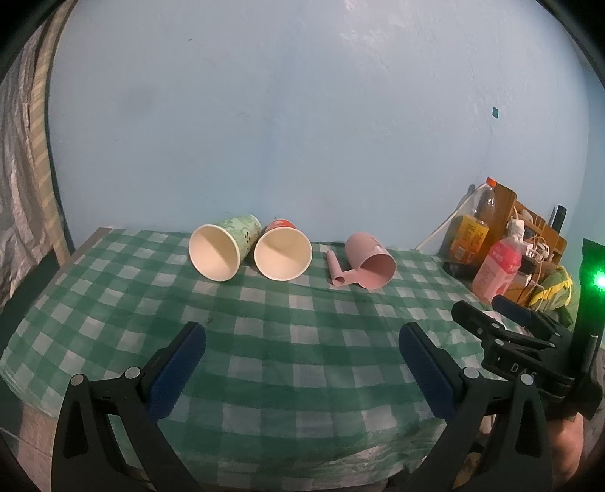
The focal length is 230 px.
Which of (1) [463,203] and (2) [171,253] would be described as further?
(1) [463,203]

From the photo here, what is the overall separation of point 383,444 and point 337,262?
31.2 centimetres

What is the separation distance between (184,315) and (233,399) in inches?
5.01

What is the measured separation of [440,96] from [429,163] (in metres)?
0.171

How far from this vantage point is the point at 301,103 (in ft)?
1.159

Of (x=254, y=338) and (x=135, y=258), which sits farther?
(x=135, y=258)

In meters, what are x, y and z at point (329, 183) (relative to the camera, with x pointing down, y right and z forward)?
(-0.143, 0.058, 0.446)

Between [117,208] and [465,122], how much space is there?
0.831 metres

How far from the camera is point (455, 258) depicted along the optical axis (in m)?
0.540

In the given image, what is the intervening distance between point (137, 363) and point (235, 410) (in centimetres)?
11.9

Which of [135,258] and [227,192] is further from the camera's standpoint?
[227,192]

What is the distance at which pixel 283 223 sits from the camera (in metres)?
0.394

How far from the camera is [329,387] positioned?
223mm

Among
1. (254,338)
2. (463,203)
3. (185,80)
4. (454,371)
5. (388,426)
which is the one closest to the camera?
(454,371)

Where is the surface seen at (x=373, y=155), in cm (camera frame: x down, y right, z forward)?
(-20.2, 14.9, 42.7)

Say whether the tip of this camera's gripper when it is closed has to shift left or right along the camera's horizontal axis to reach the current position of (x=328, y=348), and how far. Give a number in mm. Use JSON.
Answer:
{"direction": "right", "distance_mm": 35}

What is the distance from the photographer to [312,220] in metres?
0.483

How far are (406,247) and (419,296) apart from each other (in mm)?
195

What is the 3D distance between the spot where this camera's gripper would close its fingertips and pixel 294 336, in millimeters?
163

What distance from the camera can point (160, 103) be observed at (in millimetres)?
296

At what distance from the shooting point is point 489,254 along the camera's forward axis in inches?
16.15

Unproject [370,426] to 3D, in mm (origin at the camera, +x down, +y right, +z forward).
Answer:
(176, 72, 183)

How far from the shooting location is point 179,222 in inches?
16.88

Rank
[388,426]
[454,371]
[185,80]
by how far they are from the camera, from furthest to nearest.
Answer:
[185,80] > [388,426] > [454,371]

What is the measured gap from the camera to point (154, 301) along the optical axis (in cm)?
26.6

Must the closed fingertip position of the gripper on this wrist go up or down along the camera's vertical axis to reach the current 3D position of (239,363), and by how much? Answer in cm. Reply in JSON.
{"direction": "down", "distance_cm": 8.3}

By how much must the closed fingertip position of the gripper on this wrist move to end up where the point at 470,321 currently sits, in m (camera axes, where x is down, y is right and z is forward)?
(0.016, 0.131, 0.007)
